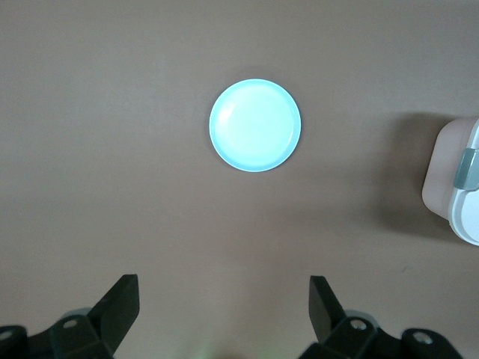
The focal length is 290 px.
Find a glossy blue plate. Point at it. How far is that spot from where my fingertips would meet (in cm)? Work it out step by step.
Where the fingertips would meet: pixel (223, 292), depth ≈ 16.4 cm
Glossy blue plate: pixel (255, 119), depth ≈ 59.6 cm
Forward = object depth - fingertip depth = 59.6 - 16.4 = 43.2 cm
Right of the fingertips ≈ 3.8 cm
Down from the fingertips ≈ -19.2 cm
Total distance = sqrt(forward^2 + right^2 + down^2) = sqrt(43.2^2 + 3.8^2 + (-19.2)^2) = 47.4 cm
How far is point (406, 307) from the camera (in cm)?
65.5
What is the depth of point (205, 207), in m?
0.639
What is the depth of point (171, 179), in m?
0.633
